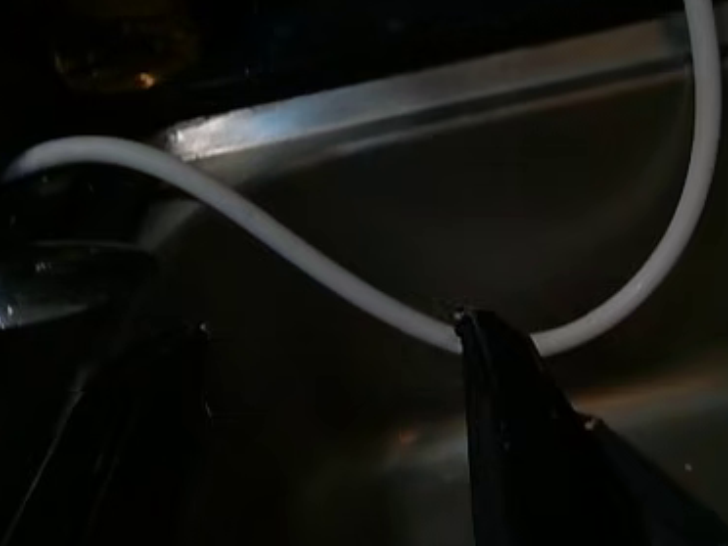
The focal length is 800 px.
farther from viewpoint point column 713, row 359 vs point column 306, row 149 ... Point column 713, row 359.
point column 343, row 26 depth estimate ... 375 millimetres.
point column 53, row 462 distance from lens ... 74 millimetres.
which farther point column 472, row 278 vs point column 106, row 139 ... Point column 472, row 278.
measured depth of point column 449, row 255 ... 377 millimetres.
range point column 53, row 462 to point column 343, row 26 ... 331 millimetres.
